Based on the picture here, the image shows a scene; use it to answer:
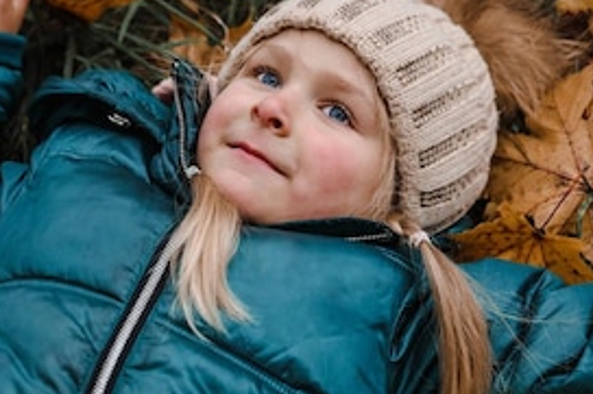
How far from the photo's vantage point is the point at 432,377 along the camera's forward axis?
256cm

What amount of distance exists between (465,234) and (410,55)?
1.36 ft

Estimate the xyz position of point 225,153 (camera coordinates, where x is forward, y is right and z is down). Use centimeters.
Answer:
(252, -13, -8)

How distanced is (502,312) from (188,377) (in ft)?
2.12

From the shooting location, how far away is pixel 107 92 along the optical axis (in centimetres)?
269

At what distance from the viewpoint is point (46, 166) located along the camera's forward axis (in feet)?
8.66

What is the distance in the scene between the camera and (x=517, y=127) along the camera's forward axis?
2971 millimetres

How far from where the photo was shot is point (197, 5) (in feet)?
10.3

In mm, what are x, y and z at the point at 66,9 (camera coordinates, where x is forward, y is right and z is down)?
(3003, -524, -426)

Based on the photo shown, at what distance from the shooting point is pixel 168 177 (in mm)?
2609

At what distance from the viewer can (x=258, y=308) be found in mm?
2391

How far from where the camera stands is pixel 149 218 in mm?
2464

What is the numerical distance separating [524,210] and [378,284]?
481mm

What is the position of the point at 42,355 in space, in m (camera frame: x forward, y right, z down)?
(2.28, -0.43, 0.27)

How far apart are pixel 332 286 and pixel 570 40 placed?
94cm

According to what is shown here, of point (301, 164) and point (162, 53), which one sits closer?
point (301, 164)

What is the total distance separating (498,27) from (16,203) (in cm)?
107

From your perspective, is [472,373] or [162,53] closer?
[472,373]

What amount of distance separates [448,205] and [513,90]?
0.31m

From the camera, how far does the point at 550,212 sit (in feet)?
9.25
